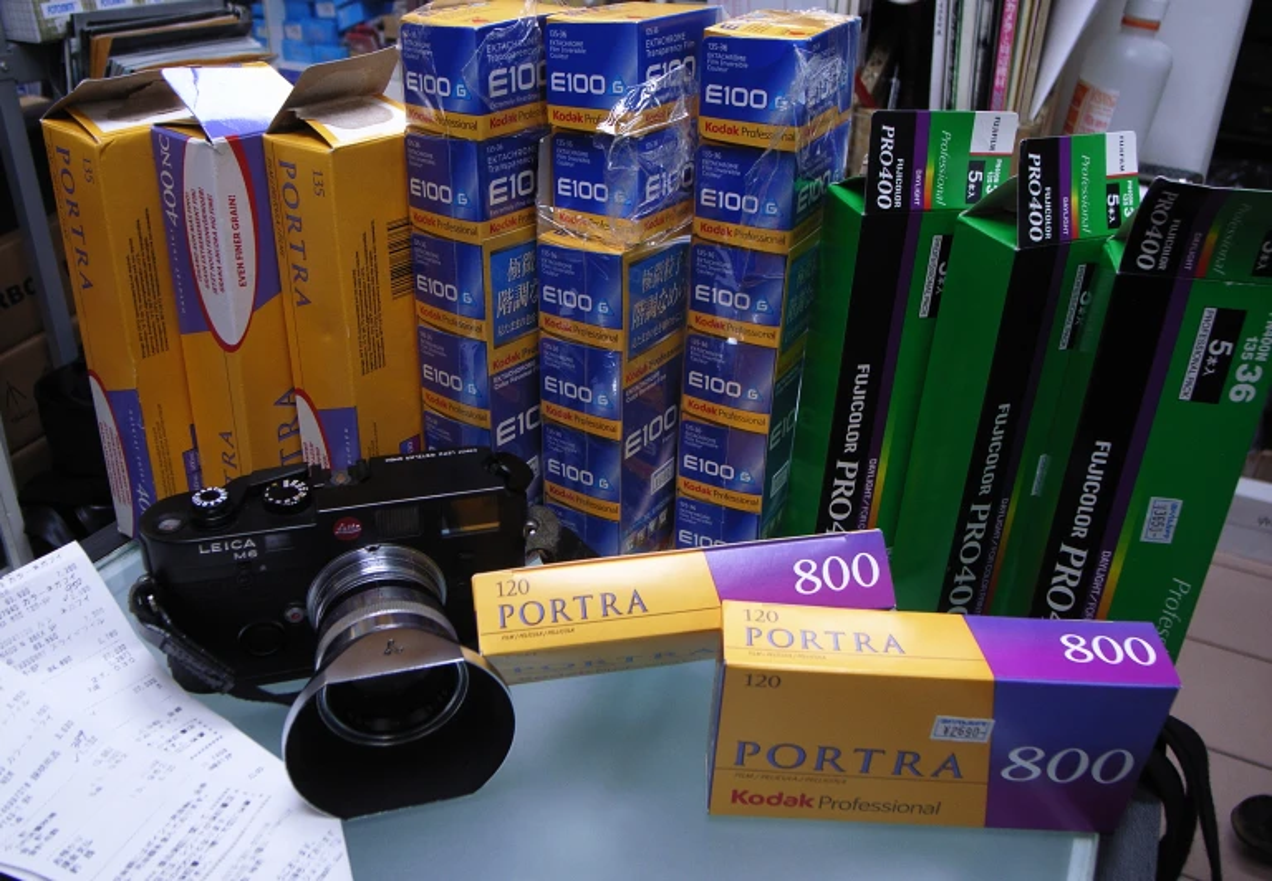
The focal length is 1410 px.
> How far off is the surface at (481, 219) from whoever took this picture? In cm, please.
51.5
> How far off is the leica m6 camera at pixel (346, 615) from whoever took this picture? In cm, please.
46.0
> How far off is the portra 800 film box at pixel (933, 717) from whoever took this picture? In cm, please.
42.8
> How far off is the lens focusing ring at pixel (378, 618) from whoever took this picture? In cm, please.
45.1
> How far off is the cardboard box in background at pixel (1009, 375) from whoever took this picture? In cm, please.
47.9
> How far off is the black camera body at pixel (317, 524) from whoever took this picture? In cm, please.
47.8
